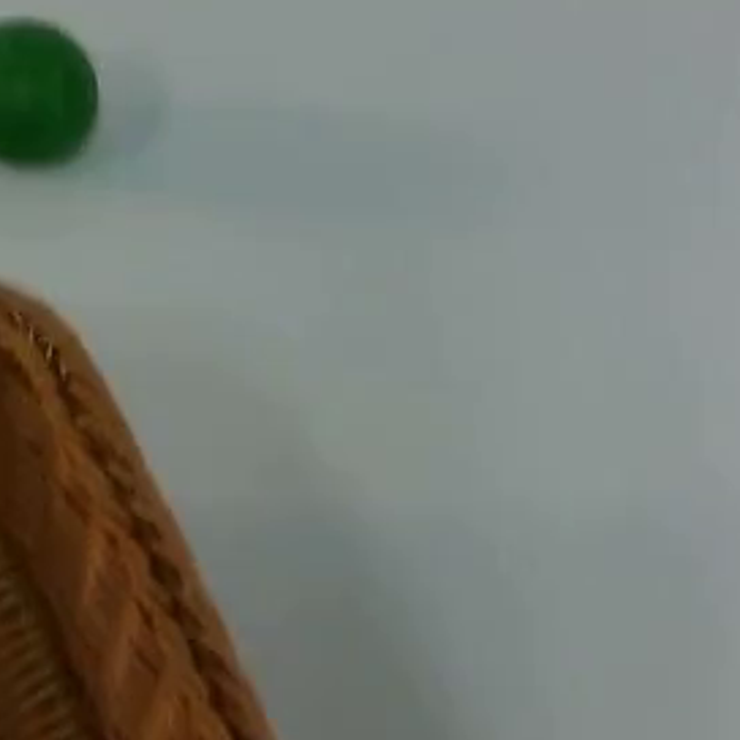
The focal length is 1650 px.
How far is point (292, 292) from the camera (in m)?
0.493
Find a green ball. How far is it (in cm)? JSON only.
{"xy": [23, 88], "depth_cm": 48.7}
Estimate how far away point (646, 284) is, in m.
0.495
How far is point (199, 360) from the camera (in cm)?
48.1
